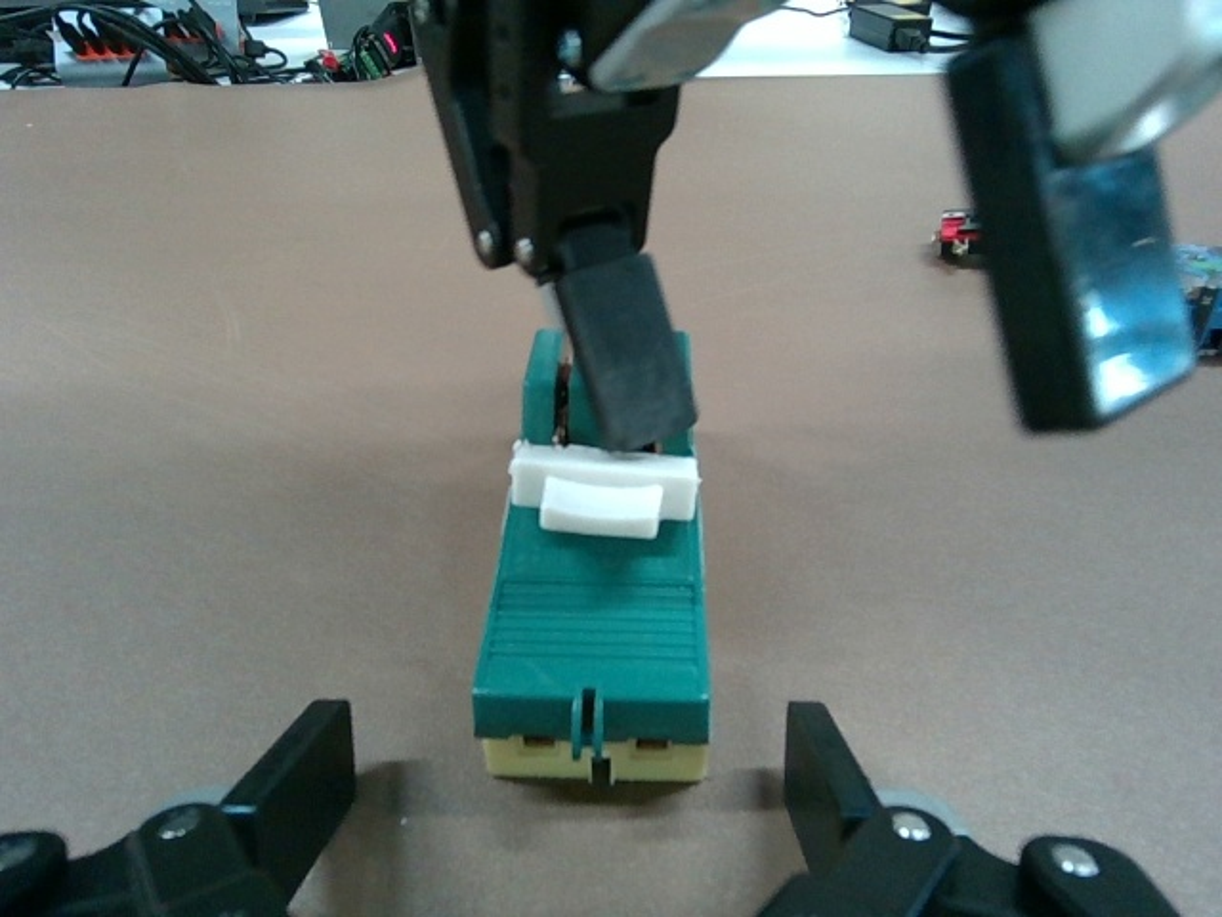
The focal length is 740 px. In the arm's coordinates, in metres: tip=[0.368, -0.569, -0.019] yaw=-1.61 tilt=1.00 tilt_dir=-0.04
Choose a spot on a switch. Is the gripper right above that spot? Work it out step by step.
Switch: pixel (596, 612)
Spot straight below the gripper: (570, 746)
Error right in the image ≈ 0.007 m
Error up in the image ≈ 0.006 m
Image right, in the arm's axes = (cos(yaw), sin(yaw)) = (cos(-1.61), sin(-1.61)) = (-0.039, -0.999)
Image up, in the arm's axes = (-sin(yaw), cos(yaw)) = (0.999, -0.039)
Move = error right × image right + error up × image up = 0.007 × (-0.039, -0.999) + 0.006 × (0.999, -0.039) = (0.006, -0.007) m
Target = tip + move = (0.368, -0.569) + (0.006, -0.007) = (0.374, -0.576) m
Length of the move = √(0.006² + (-0.007)²) = 0.009 m
Lined up (within 0.02 m)? 0.009 < 0.02, so yes
